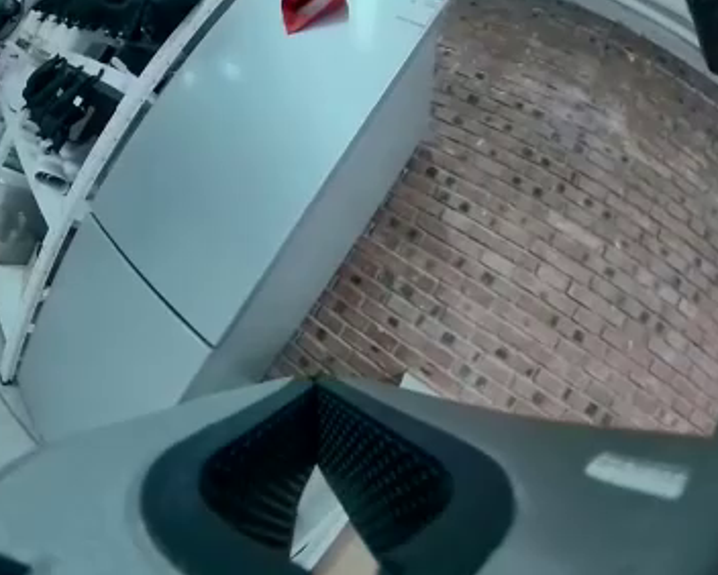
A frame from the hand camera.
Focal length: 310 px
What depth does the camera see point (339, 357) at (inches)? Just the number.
43.0
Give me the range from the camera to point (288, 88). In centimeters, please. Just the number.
50.7
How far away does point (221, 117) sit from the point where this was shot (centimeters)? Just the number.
52.8
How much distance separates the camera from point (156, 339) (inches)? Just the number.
20.9
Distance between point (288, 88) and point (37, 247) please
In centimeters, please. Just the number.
120.5
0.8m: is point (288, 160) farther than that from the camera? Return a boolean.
false
